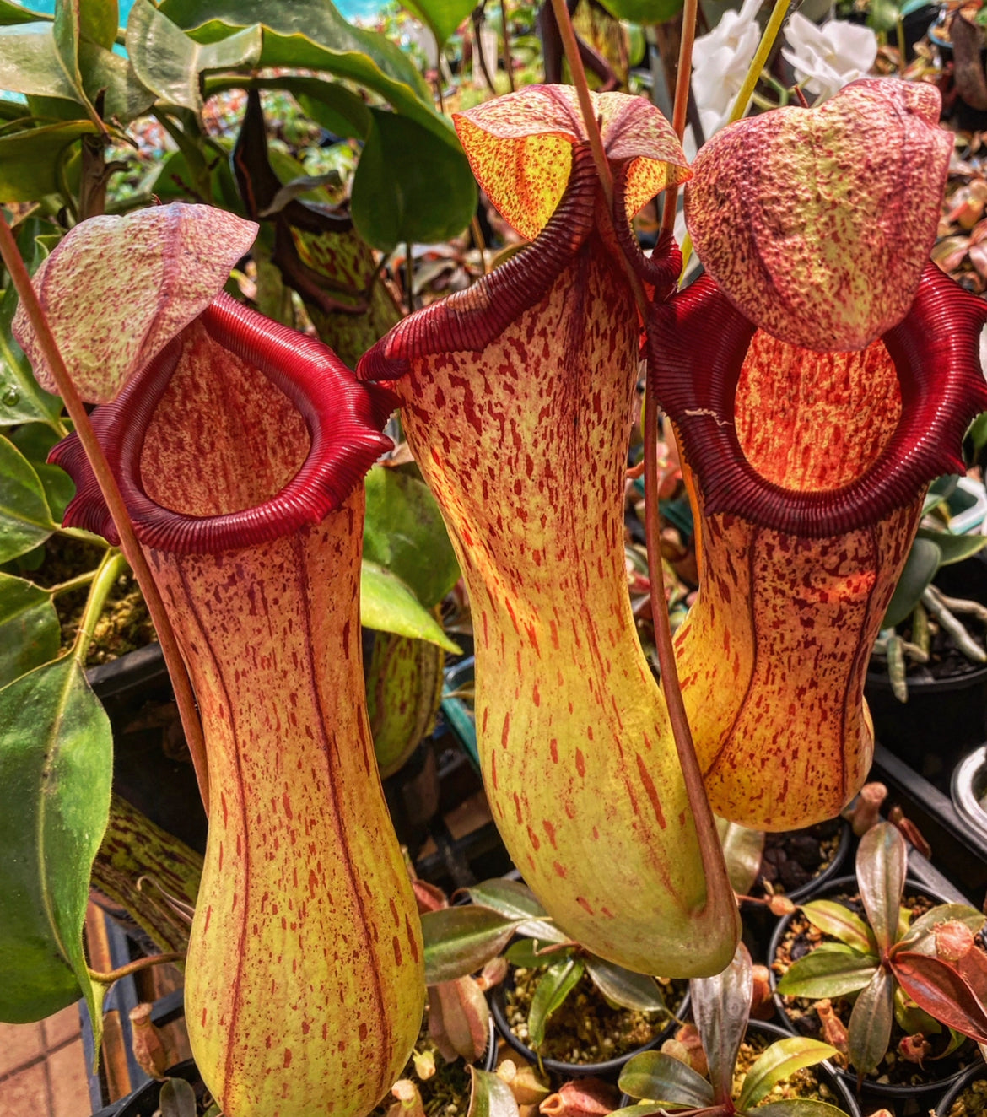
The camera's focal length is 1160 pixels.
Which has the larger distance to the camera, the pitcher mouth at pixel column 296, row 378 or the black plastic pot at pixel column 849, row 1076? The black plastic pot.
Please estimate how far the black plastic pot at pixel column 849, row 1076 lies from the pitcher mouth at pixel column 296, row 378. Approximately 0.301 meters.
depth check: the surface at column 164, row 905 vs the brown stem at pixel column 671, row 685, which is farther The surface at column 164, row 905.
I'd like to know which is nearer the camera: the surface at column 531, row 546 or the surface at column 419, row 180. The surface at column 531, row 546.
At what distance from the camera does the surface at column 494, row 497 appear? Approximately 0.265 meters.
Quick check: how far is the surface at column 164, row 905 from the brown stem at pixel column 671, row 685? Approximately 0.204 meters.
